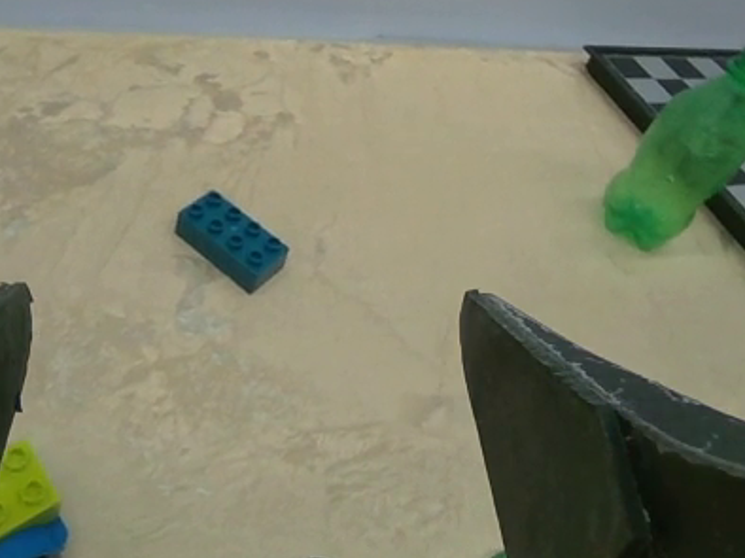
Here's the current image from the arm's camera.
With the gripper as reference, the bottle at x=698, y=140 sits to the right.
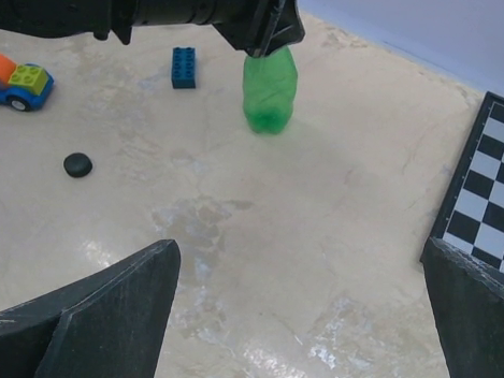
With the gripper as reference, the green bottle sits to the left.
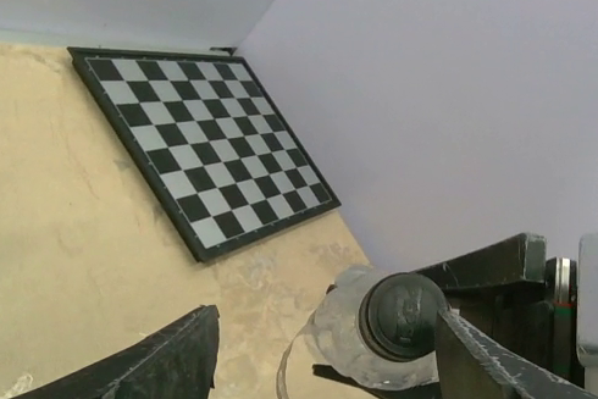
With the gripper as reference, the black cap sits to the right.
